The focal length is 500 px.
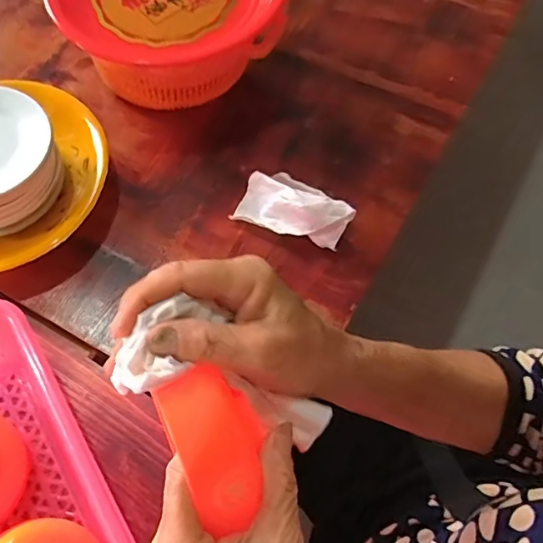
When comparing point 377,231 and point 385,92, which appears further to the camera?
point 385,92

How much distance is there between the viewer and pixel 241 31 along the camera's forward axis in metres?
0.551

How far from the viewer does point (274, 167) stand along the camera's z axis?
1.843 feet

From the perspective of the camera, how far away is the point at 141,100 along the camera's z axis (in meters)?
0.592

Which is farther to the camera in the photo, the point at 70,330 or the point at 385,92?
the point at 385,92

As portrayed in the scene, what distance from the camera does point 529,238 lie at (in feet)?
5.618

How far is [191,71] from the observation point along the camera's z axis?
54.0cm

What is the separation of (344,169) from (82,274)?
0.300 m

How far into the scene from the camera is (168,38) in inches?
21.38

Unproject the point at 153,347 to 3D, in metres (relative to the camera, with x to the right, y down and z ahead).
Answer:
(-0.057, 0.037, 0.230)

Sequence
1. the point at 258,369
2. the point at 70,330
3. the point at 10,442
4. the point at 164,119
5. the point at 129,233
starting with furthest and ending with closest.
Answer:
the point at 164,119 > the point at 129,233 > the point at 70,330 > the point at 10,442 > the point at 258,369

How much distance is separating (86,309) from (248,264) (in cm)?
27.8

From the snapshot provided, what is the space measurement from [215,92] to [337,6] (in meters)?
0.240

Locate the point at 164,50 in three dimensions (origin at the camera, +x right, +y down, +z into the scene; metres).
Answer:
(-0.114, -0.223, 0.530)

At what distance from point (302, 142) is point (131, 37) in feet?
0.698

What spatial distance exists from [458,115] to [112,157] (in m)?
0.389

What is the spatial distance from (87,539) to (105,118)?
0.455 meters

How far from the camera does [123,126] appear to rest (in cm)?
58.1

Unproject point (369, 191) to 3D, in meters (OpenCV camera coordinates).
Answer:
(0.096, -0.080, 0.564)

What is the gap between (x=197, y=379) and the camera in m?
0.229

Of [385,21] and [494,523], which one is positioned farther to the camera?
[385,21]

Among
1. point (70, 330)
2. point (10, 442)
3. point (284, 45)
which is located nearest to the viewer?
point (10, 442)

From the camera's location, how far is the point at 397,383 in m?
0.293
